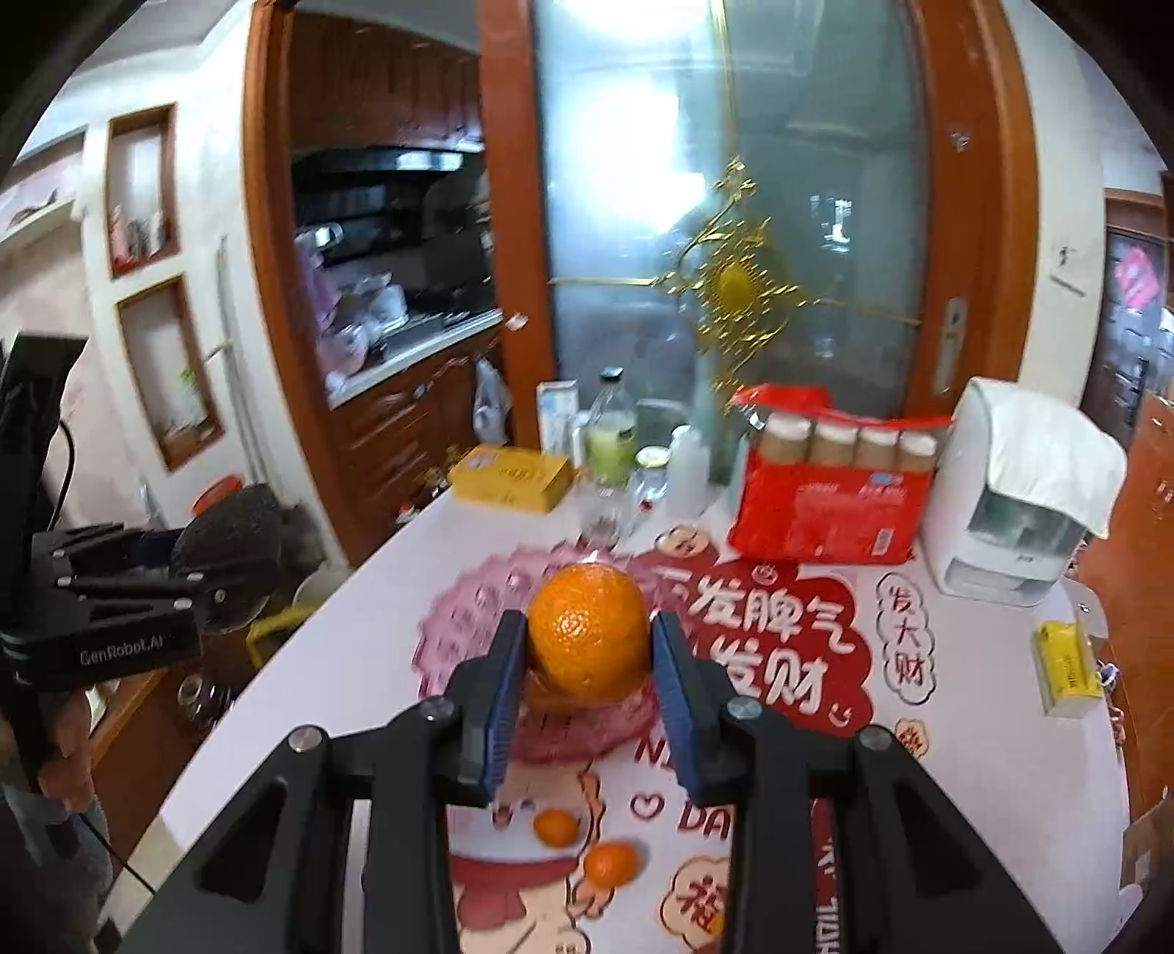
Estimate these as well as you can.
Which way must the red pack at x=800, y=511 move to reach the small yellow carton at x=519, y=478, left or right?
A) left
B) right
A) left

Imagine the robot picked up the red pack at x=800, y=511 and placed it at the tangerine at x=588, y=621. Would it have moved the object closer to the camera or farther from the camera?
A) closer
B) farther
A) closer

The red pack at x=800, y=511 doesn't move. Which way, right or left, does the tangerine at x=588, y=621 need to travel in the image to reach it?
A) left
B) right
B) right

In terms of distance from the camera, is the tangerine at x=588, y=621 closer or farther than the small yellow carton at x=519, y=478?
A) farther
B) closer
B) closer

